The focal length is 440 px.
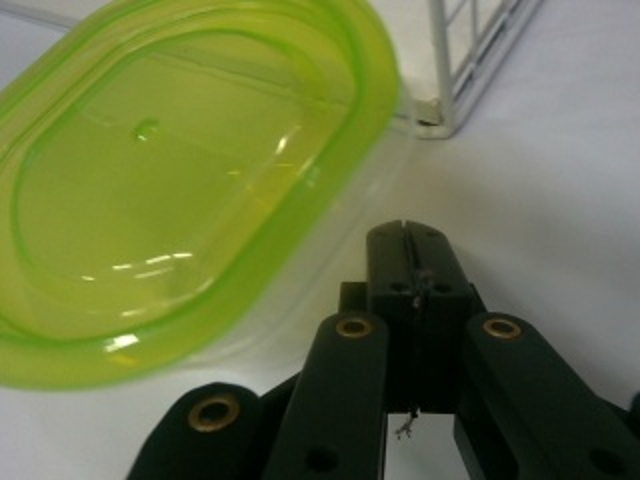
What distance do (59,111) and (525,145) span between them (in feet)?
0.670

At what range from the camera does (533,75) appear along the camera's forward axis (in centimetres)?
14.1

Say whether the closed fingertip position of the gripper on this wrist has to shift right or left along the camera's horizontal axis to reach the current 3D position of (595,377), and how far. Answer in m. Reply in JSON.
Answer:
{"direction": "right", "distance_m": 0.045}

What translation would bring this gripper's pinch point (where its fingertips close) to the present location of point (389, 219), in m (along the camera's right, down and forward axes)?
(0.001, -0.012, 0.010)

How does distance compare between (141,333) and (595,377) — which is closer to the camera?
(595,377)

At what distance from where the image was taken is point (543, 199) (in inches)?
4.72

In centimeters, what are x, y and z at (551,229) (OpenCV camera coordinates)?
(6.4, -0.3, 11.5)

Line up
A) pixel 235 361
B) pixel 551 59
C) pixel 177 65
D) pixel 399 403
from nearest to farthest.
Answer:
pixel 399 403 → pixel 235 361 → pixel 551 59 → pixel 177 65

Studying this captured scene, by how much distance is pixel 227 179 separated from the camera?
0.522 feet

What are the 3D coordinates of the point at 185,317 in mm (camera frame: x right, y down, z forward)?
(-38, 22, 126)

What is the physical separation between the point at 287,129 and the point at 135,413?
0.104 metres

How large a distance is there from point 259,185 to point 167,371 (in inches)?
2.52

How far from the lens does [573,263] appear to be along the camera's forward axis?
0.109 meters

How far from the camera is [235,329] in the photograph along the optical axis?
122 millimetres

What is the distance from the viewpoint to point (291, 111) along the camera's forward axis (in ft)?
0.538

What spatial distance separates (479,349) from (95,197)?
168mm

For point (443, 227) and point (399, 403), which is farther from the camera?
point (443, 227)

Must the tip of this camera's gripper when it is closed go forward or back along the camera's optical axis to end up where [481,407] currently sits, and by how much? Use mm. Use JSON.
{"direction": "back", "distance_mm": 45}

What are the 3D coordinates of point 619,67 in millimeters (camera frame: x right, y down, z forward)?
(96, -56, 131)

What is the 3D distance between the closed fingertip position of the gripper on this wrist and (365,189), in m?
0.028

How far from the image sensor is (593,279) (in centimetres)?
10.5

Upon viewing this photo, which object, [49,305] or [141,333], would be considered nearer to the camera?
[141,333]

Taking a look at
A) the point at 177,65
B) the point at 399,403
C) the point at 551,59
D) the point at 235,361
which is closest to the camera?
the point at 399,403

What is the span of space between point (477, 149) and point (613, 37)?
61mm

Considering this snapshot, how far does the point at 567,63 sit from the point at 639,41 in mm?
23

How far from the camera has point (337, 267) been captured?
11.9 centimetres

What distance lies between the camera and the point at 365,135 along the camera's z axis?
0.436ft
